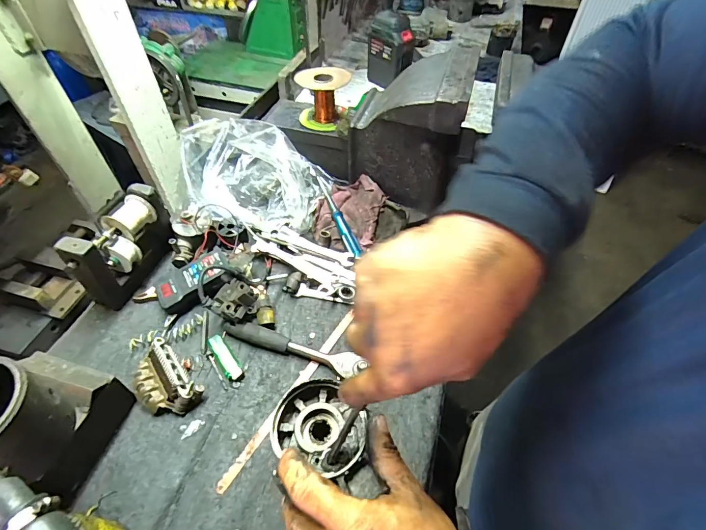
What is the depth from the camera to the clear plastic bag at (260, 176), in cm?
71.3
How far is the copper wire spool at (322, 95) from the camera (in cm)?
69.0
